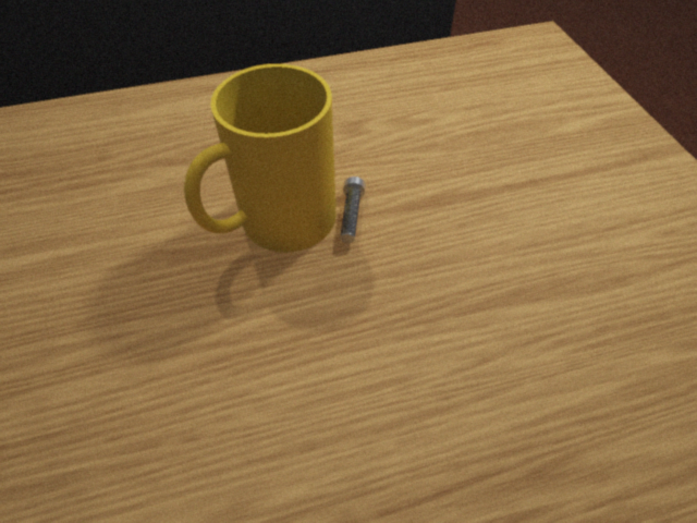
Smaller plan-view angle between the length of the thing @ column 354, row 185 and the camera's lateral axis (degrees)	84
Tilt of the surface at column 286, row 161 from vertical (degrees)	0
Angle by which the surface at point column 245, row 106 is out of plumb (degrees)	0
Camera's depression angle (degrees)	53
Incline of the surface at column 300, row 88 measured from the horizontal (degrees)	90
